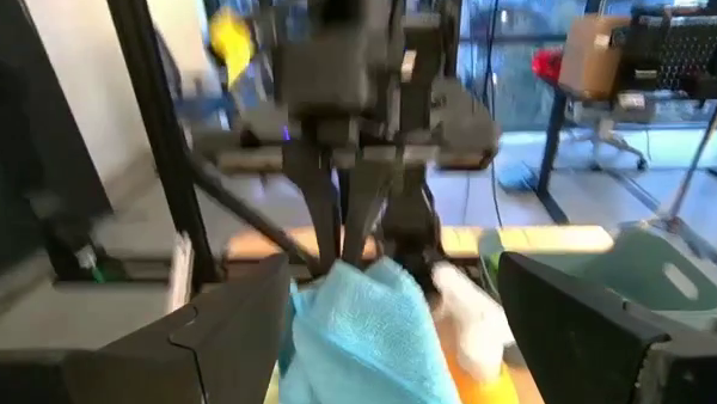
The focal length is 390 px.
The spot at pixel (684, 267) closer than 25 cm to the lens? Return a boolean. False
What distance is the spot at pixel (599, 142) from the camera at? 329.0 cm.
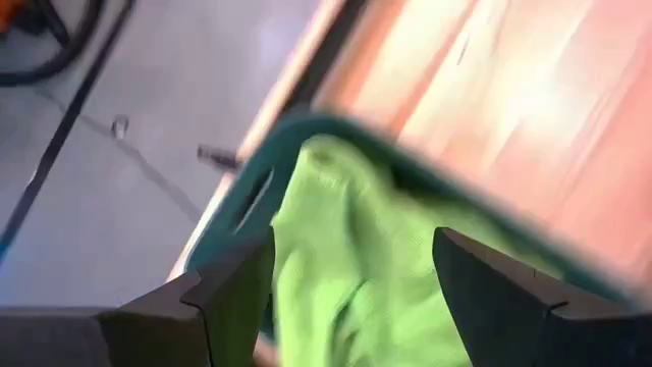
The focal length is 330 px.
The spot at pixel (367, 98) closer than 20 cm to the lens? Return a boolean. False
What distance is the spot at pixel (493, 316) from the camera at? 7.5 cm.
